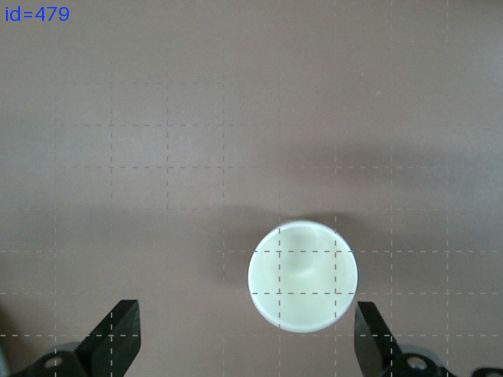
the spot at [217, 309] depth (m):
0.35
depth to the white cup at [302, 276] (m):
0.34
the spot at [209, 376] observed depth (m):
0.35
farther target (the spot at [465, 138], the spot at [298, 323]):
spot at [465, 138]
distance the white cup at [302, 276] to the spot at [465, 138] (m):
0.19
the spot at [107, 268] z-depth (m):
0.35
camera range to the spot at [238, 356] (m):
0.35
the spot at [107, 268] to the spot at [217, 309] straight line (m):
0.11
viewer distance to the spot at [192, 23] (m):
0.33
